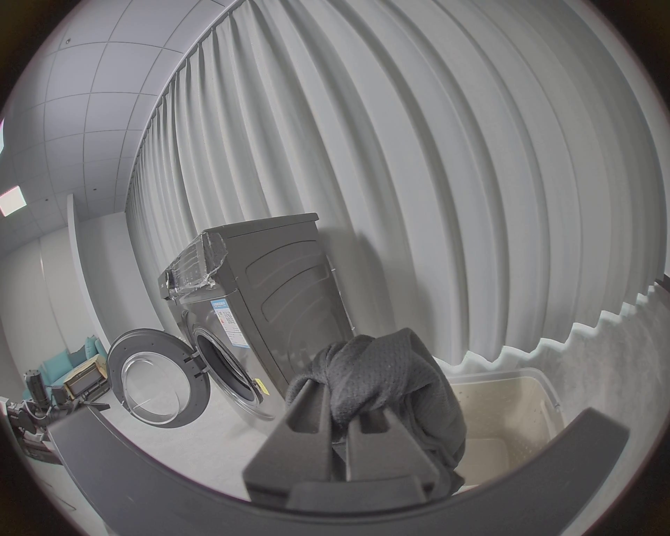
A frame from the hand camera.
what depth is the spot at pixel (263, 185) at
Answer in mm. A rough figure will do. Return JSON. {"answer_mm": 863}
From where this photo was taken, how far away is the spot at pixel (464, 151)? Answer in mm. A rough figure will do. Return JSON. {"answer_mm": 464}
How far off is the spot at pixel (285, 137) from whoever took this picture? Answer in mm. A rough figure will do. Return JSON. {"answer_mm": 697}
Determine whether the spot at pixel (239, 211) or the spot at pixel (362, 167) is closer to the camera. Return JSON. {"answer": "spot at pixel (362, 167)"}
